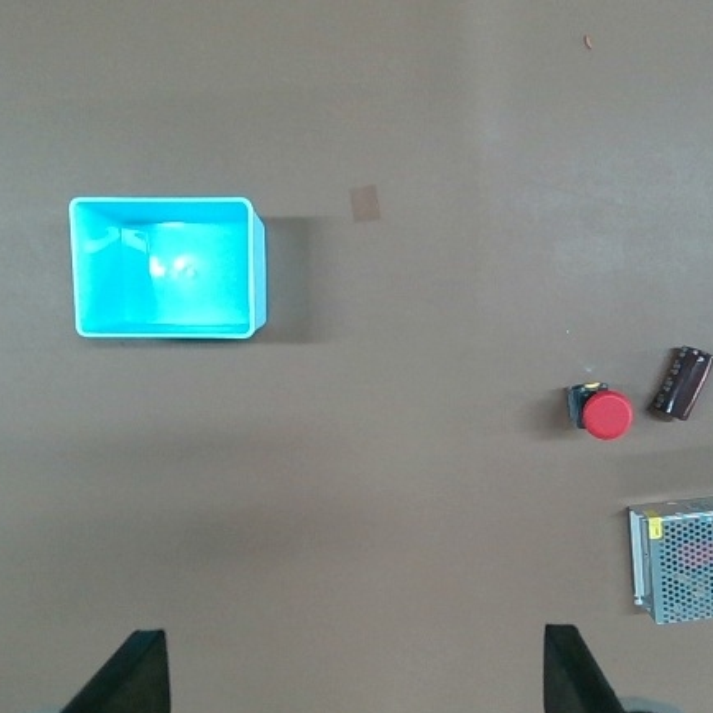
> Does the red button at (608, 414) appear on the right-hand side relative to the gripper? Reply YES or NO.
YES
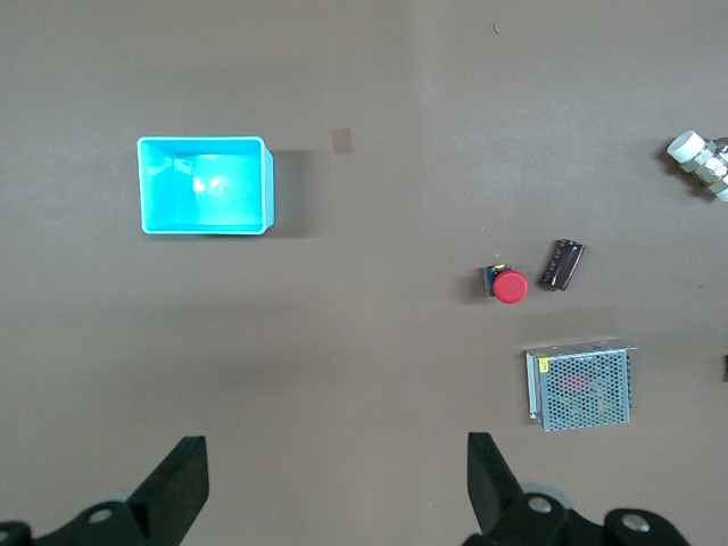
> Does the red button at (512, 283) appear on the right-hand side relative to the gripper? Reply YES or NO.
YES
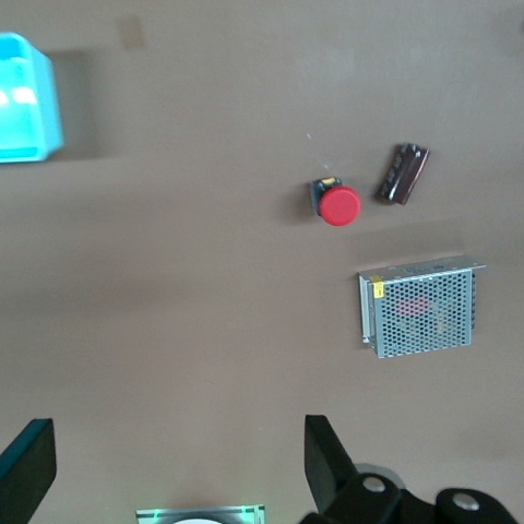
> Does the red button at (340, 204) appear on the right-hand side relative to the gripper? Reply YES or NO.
YES
